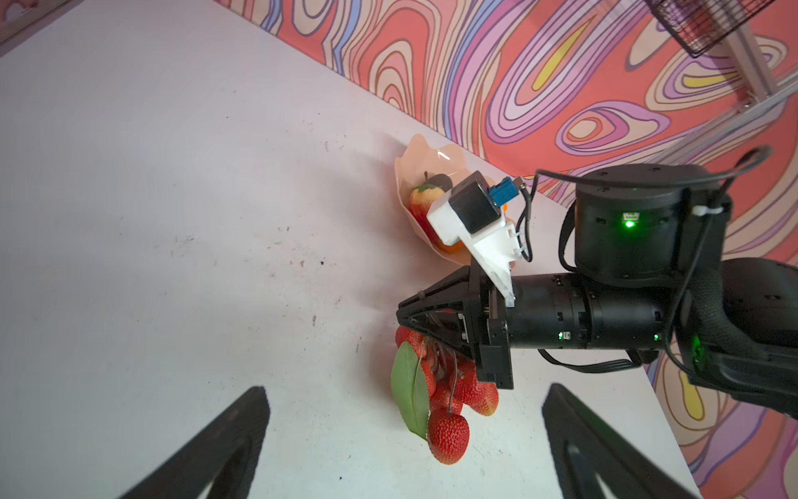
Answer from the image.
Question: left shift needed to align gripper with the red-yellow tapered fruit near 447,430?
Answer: Nope

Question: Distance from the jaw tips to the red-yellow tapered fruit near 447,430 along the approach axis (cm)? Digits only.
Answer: 9.2

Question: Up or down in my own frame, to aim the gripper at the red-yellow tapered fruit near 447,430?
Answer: down

